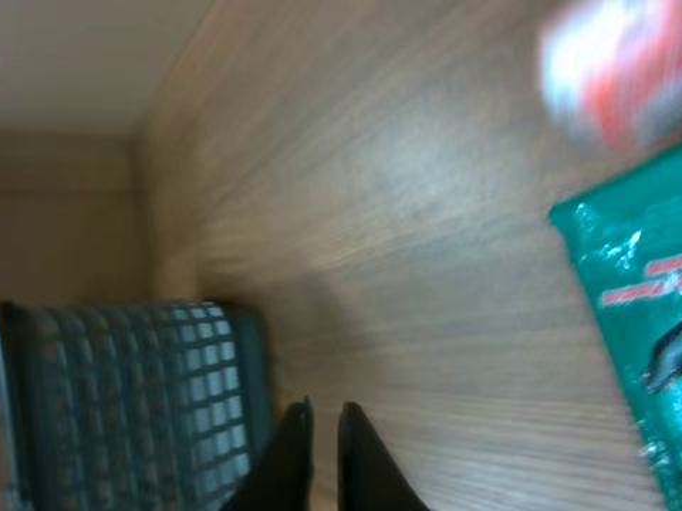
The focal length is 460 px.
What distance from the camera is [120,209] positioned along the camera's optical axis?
905 millimetres

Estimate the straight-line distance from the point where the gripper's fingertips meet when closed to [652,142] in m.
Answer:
0.246

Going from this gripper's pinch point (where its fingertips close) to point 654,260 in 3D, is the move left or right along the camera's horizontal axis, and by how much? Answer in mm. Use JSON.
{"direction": "right", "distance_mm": 165}

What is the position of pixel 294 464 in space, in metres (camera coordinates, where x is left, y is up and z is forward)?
(0.007, -0.030, 0.066)

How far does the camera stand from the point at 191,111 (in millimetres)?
678

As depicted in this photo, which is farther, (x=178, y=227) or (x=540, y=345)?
(x=178, y=227)

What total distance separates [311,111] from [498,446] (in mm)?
342

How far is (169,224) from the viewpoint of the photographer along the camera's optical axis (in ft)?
2.590

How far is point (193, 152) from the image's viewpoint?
0.684m

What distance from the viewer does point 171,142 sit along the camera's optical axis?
74.8 centimetres

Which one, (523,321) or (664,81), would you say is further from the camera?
(523,321)

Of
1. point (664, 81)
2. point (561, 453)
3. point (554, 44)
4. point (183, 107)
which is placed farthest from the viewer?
point (183, 107)

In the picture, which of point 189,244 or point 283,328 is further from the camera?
point 189,244

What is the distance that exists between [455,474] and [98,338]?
35.8 centimetres

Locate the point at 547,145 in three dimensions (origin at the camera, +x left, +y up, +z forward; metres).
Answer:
(-0.128, 0.068, 0.289)

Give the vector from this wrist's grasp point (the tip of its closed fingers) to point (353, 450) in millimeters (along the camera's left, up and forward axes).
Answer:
(-5, 4, -24)

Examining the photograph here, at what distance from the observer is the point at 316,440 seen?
20.34 inches

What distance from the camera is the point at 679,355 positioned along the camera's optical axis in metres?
0.237

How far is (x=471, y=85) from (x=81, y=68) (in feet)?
2.030

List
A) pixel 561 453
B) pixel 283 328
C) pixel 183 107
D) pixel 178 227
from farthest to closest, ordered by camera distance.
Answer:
pixel 178 227 → pixel 183 107 → pixel 283 328 → pixel 561 453

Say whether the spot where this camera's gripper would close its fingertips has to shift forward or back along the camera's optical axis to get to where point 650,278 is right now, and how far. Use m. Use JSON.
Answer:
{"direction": "forward", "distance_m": 0.149}

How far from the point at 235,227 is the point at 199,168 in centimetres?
13.3

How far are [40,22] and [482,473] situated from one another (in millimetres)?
708

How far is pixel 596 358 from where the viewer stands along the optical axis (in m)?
0.281

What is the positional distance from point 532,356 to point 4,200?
886mm

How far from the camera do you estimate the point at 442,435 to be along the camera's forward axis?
378 mm

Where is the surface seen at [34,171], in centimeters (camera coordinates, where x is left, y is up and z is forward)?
(56.7, 15.7, 82.7)
